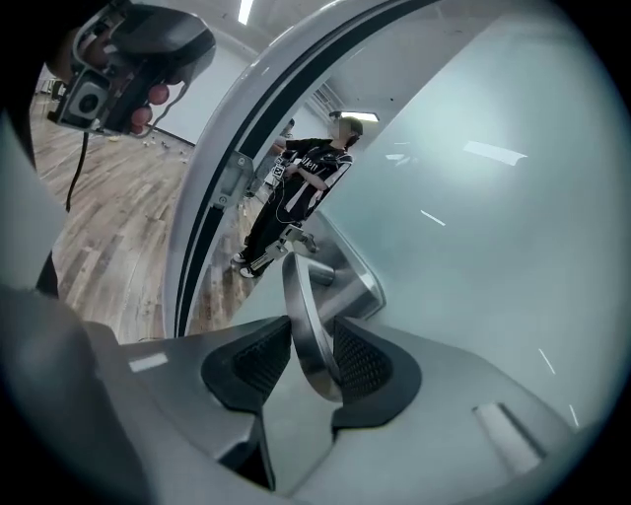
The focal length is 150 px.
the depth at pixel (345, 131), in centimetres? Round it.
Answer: Looks like 91 centimetres.
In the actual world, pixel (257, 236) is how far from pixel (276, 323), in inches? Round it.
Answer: It's about 49 inches.
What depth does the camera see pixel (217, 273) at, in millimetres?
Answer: Its depth is about 1115 millimetres.
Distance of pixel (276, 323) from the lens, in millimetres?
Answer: Somewhere near 92 millimetres.
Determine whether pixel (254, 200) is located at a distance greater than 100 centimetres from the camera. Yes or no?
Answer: Yes.
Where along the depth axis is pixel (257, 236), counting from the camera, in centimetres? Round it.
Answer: Roughly 124 centimetres.
